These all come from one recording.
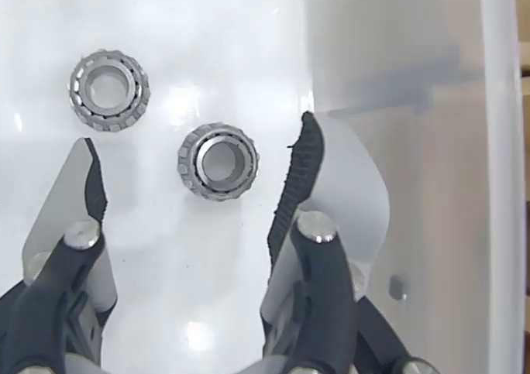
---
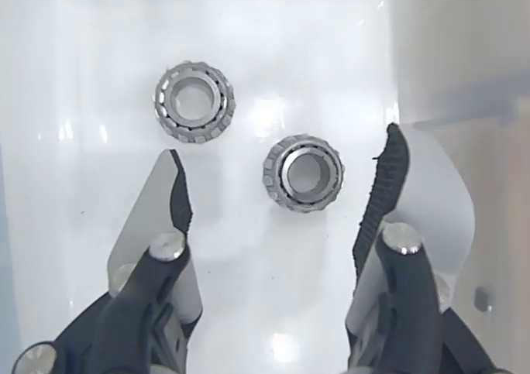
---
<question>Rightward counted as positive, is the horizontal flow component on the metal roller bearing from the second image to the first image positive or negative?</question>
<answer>negative</answer>
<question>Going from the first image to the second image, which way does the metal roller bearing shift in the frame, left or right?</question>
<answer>right</answer>
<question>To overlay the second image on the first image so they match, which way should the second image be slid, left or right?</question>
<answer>left</answer>
